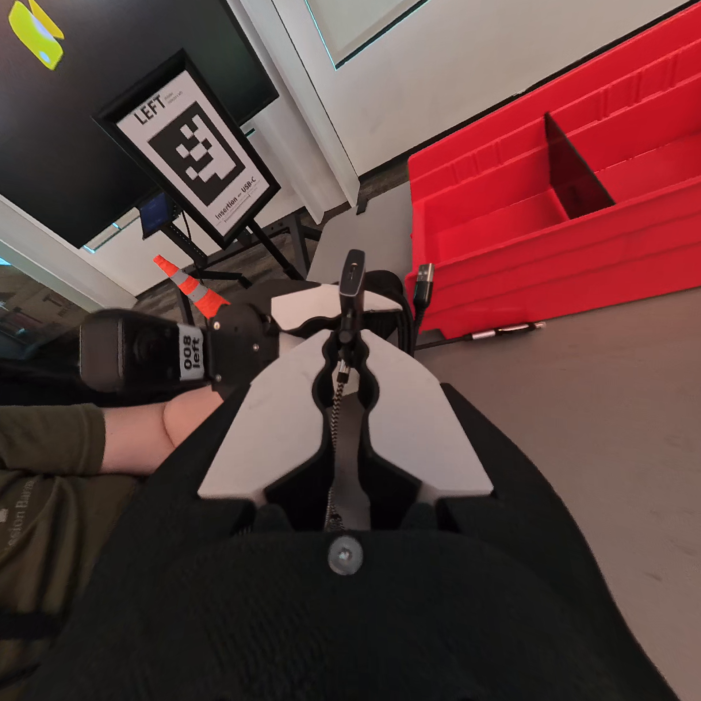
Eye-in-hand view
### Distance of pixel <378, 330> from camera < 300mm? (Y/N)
Y.

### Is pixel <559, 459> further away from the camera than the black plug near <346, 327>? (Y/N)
Y.

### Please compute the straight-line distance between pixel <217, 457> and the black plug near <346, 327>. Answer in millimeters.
77mm.

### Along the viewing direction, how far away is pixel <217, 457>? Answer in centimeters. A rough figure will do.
7cm.

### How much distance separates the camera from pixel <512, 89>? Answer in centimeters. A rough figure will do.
202cm.

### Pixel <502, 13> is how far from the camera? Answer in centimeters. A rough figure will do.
177cm.

